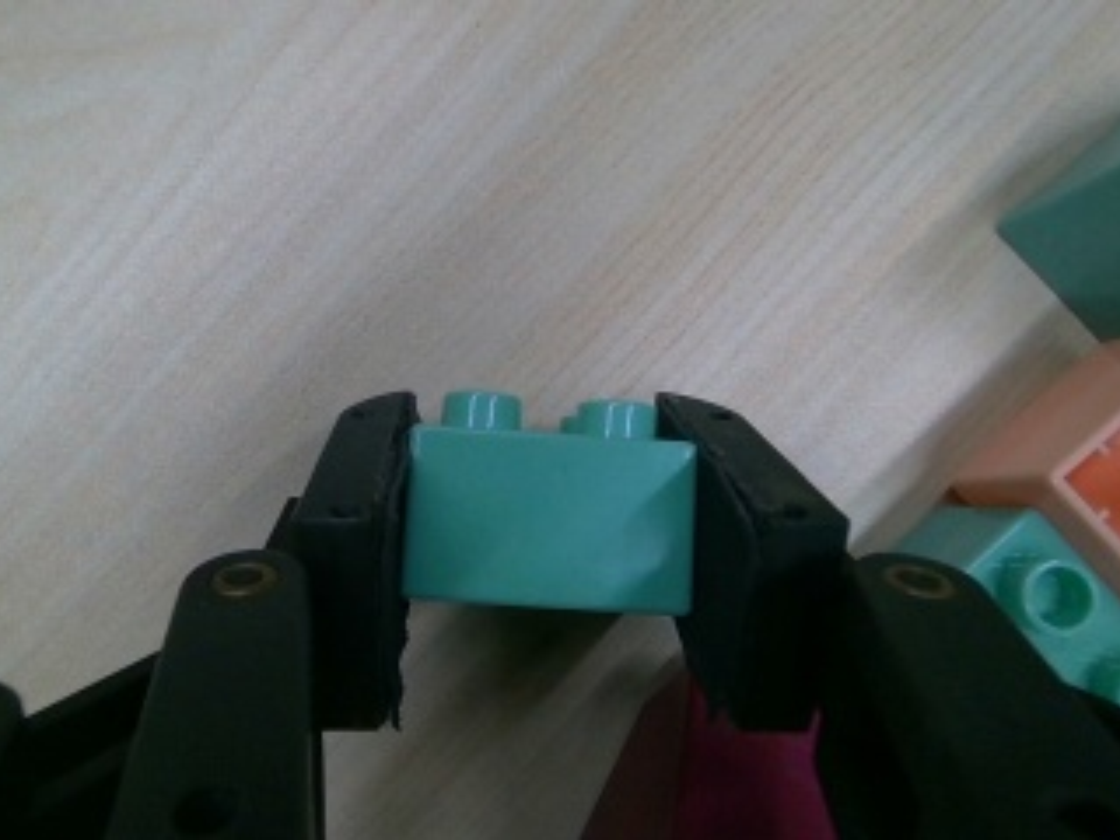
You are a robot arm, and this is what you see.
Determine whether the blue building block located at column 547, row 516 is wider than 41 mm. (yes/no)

no

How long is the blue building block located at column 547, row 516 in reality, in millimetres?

31 mm

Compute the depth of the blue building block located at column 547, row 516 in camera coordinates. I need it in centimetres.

8 cm

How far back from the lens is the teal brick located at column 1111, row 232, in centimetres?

10 cm

